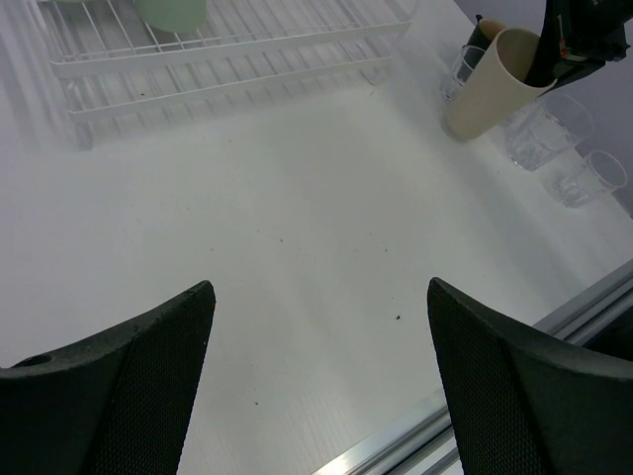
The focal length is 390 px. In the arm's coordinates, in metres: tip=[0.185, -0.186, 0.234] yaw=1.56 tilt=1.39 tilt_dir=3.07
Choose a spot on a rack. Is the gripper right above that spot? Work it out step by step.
Rack: pixel (117, 66)
Spot straight below the gripper: (243, 380)
Gap right in the picture ≈ -0.143 m
Gap up in the picture ≈ 0.231 m
Picture right, in the arm's axes = (cos(yaw), sin(yaw)) = (cos(1.56), sin(1.56)) = (0.011, 1.000)
Picture up, in the arm's axes = (-sin(yaw), cos(yaw)) = (-1.000, 0.011)
Move = gap right × picture right + gap up × picture up = -0.143 × (0.011, 1.000) + 0.231 × (-1.000, 0.011) = (-0.233, -0.140) m
New position = tip + move = (0.185, -0.186) + (-0.233, -0.140) = (-0.048, -0.326) m
Distance to move = √((-0.233)² + (-0.140)²) = 0.272 m
Lined up (within 0.02 m)? 0.272 ≥ 0.02, so no
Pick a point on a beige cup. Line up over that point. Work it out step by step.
Beige cup: pixel (496, 91)
Spot straight below the gripper: (243, 380)
Gap right in the picture ≈ 0.258 m
Gap up in the picture ≈ 0.325 m
Picture right, in the arm's axes = (cos(yaw), sin(yaw)) = (cos(1.56), sin(1.56)) = (0.011, 1.000)
Picture up, in the arm's axes = (-sin(yaw), cos(yaw)) = (-1.000, 0.011)
Move = gap right × picture right + gap up × picture up = 0.258 × (0.011, 1.000) + 0.325 × (-1.000, 0.011) = (-0.322, 0.262) m
New position = tip + move = (0.185, -0.186) + (-0.322, 0.262) = (-0.137, 0.076) m
Distance to move = √((-0.322)² + 0.262²) = 0.415 m
Lined up before moving (within 0.02 m)? 0.415 ≥ 0.02, so no
